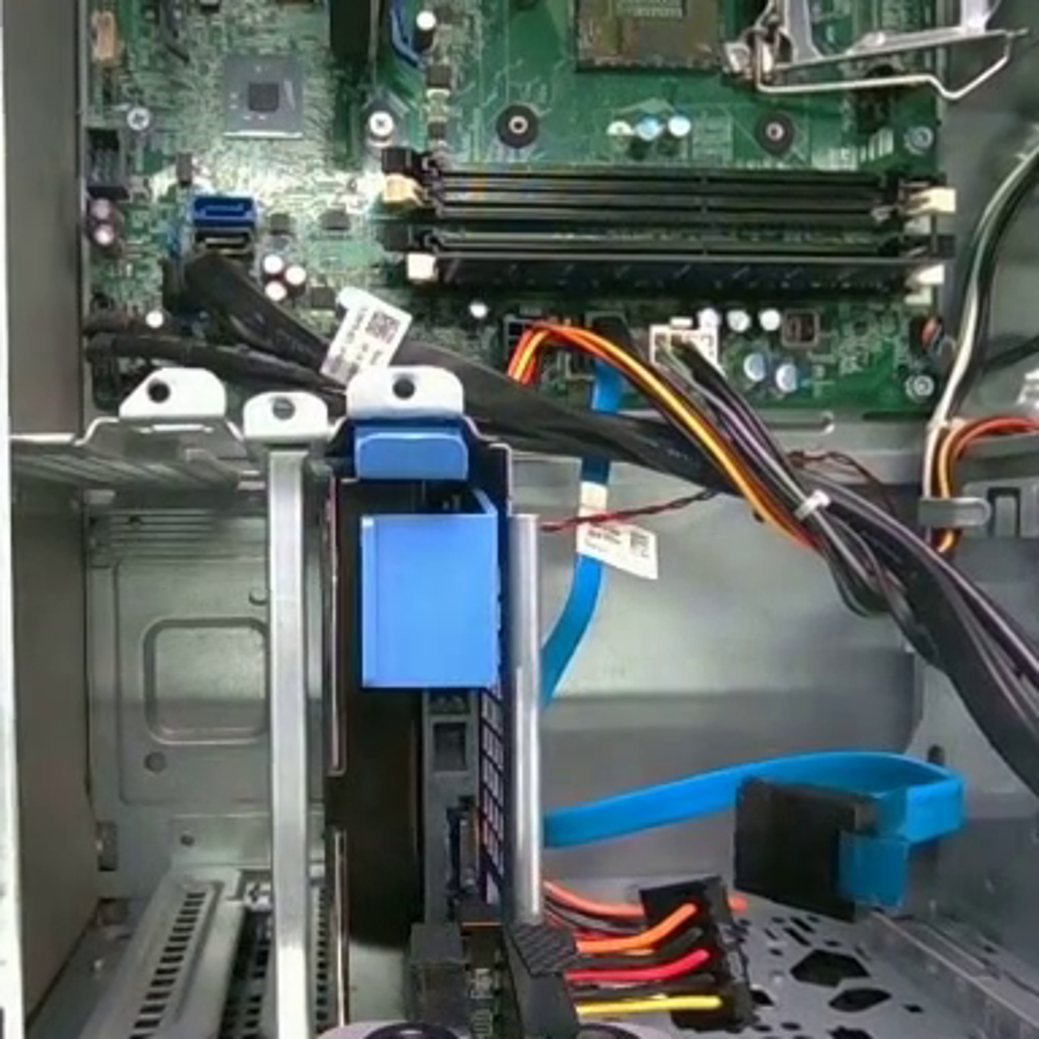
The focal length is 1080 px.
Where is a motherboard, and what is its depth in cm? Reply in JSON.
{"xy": [472, 112], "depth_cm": 30.3}
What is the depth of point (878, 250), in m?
0.30
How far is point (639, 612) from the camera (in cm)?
33.0
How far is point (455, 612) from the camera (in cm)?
16.3
